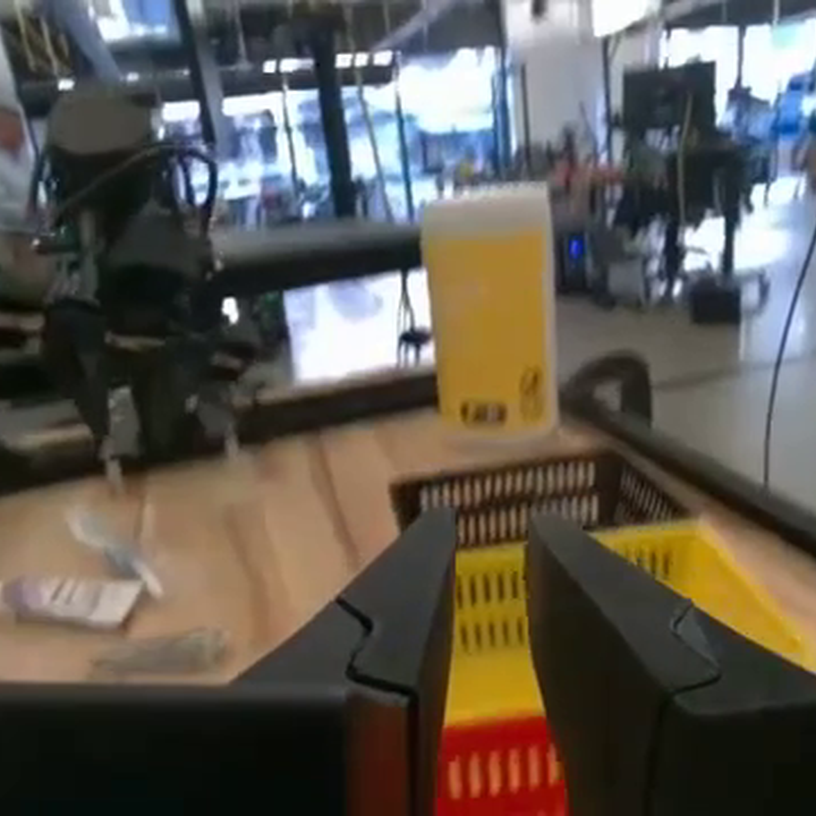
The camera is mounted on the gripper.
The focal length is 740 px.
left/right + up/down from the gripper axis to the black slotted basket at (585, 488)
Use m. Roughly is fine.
The sideways and vertical offset from the gripper's axis to the black slotted basket at (585, 488) is 0.09m to the right and 0.16m down.
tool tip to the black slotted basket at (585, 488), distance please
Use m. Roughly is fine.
The distance from the fingertips to the black slotted basket is 0.39m.
